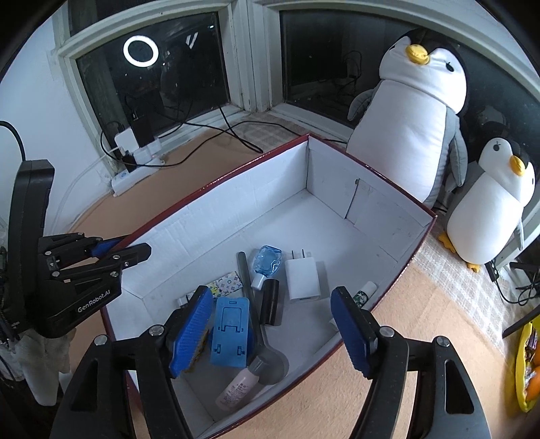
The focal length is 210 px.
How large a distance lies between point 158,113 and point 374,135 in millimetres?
491

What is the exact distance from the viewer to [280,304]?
23.2cm

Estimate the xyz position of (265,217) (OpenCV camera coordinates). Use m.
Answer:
(-0.008, -0.024, 0.303)

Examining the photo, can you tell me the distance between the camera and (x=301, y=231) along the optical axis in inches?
11.32

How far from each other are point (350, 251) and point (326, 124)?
338mm

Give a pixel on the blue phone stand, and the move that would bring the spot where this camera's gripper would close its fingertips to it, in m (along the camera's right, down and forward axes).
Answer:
(230, 331), offset (-0.044, 0.064, 0.068)

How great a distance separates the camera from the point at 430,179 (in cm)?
22.6

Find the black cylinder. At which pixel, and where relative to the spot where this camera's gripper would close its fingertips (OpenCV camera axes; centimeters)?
[270, 302], offset (-0.2, 3.9, 9.2)

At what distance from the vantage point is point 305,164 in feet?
0.947

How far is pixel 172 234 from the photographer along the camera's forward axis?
214 mm

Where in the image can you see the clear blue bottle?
(267, 262)

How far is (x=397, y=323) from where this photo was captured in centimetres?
20.5

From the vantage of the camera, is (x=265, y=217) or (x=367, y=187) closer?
(x=367, y=187)

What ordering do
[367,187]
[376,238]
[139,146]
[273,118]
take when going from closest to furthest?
[367,187]
[376,238]
[139,146]
[273,118]

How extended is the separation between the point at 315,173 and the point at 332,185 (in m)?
0.035

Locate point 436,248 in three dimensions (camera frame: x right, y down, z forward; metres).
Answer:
(0.269, 0.023, 0.259)

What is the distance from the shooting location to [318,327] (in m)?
0.214

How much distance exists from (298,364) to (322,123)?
49.3 centimetres

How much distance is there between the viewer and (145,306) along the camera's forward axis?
231mm

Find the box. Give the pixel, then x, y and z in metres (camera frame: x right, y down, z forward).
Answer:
(388, 225), at (0.147, -0.011, 0.233)

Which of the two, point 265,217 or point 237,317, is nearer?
point 237,317

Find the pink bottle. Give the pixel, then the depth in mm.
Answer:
(238, 388), 159 mm

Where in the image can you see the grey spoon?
(257,324)
